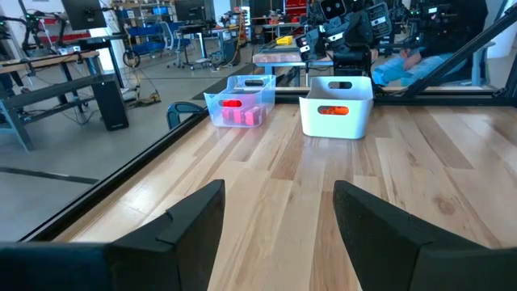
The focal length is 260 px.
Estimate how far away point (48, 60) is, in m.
2.651
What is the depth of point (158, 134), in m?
2.844
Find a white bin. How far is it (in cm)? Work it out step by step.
Pixel: (334, 107)
Endpoints: (300, 107), (371, 107)
Apparent size = 371 − 300 = 71 px
Real size ≈ 12.9 cm
Depth = focal length × real size ÷ apparent size = 260 × 12.9 ÷ 71 = 47.2 cm
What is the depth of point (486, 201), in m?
0.318
